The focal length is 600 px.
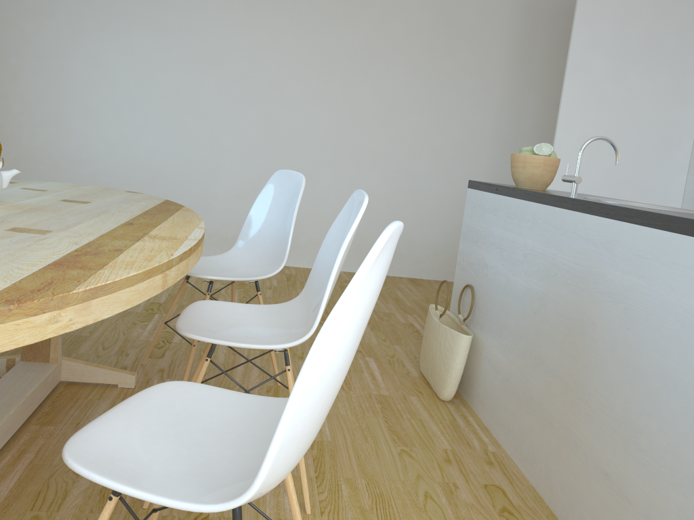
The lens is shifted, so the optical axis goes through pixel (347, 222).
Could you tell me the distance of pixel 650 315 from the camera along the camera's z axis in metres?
1.48

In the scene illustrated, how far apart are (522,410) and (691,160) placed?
2.73m

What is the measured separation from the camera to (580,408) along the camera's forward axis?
1740 millimetres

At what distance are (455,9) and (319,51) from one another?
120cm

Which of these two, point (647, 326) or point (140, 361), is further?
point (140, 361)

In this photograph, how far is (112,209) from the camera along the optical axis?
6.45 ft

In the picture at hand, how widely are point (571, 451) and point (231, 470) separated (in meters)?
1.17

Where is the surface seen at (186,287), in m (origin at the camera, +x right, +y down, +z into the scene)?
(-1.06, 0.43, 3.97)

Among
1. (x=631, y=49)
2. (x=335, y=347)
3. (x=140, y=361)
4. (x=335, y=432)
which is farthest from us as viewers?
(x=631, y=49)

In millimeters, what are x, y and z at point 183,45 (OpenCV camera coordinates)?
(-1298, -1401, 4756)

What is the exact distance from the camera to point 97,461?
3.12 feet

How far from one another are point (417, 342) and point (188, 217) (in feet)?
5.93

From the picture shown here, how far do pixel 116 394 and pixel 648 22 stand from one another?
3735 mm

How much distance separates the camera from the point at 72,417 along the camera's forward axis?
2.04 meters

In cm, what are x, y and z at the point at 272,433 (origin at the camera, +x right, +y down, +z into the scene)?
(-14, 40, 114)

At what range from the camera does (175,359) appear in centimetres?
268

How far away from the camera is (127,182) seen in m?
4.83

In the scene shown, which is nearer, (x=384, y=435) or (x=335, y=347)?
(x=335, y=347)

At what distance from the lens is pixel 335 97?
497 centimetres

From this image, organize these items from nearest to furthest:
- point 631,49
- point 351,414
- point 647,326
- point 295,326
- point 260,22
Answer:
point 647,326 → point 295,326 → point 351,414 → point 631,49 → point 260,22

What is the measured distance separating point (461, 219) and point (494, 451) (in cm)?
322

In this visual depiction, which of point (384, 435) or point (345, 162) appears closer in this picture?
point (384, 435)

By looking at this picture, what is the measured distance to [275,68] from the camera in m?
4.87
